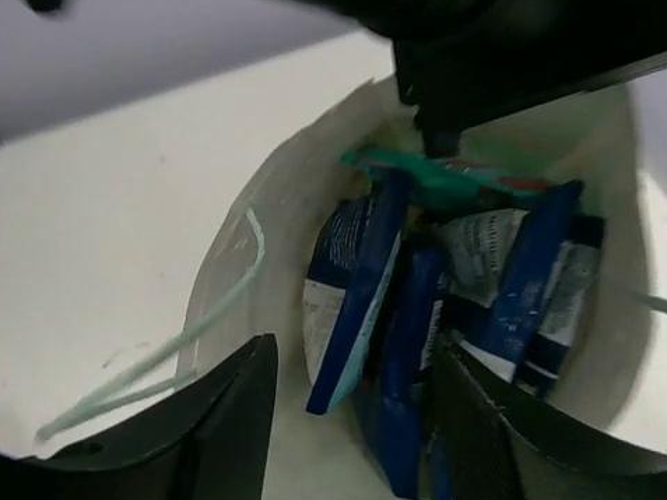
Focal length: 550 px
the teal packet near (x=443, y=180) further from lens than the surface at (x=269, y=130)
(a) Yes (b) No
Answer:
b
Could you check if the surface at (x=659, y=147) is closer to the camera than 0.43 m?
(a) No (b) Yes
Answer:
a
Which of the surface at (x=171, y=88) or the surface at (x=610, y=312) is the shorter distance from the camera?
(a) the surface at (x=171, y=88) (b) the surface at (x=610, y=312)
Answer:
b
